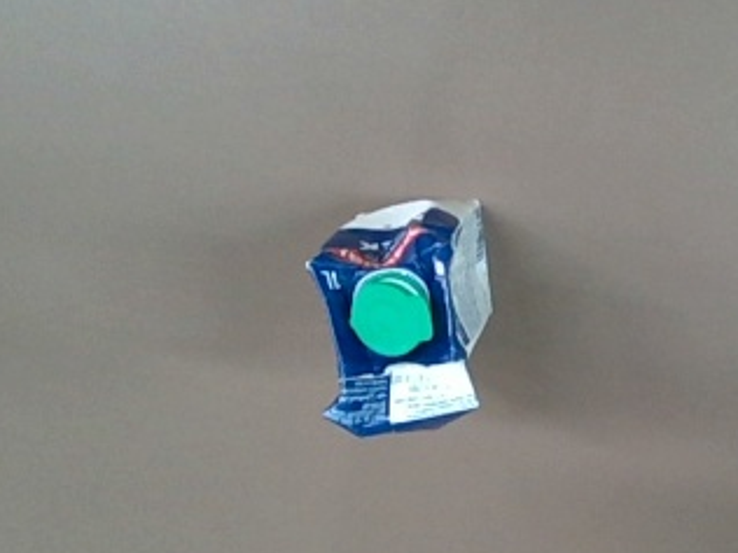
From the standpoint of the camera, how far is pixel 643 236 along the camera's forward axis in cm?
52.1

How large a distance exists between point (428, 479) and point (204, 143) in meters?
0.246

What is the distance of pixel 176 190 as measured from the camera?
56.7 cm

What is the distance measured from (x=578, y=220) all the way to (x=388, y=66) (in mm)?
141

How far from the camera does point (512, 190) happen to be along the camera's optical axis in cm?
53.0

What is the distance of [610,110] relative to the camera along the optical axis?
51.2cm

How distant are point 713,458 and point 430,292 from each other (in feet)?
0.897

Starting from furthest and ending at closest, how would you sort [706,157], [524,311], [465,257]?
1. [524,311]
2. [706,157]
3. [465,257]

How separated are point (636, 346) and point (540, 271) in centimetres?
7.4

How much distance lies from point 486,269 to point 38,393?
29.6 cm

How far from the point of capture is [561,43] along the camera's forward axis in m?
0.512

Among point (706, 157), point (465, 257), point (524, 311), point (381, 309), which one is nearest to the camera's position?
point (381, 309)

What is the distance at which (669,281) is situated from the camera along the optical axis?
0.522 metres

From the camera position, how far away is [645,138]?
511mm

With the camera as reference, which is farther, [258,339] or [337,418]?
[258,339]

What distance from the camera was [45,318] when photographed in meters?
0.596

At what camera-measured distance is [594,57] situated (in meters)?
0.509

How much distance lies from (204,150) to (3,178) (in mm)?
125

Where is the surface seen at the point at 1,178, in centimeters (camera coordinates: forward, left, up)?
(58.5, 21.8, 5.8)

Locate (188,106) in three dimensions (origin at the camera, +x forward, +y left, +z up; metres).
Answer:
(0.557, 0.104, 0.099)

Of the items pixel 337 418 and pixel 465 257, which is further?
pixel 465 257

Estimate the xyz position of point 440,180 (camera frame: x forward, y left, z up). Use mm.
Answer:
(537, -43, 56)

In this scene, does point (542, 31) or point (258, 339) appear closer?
point (542, 31)
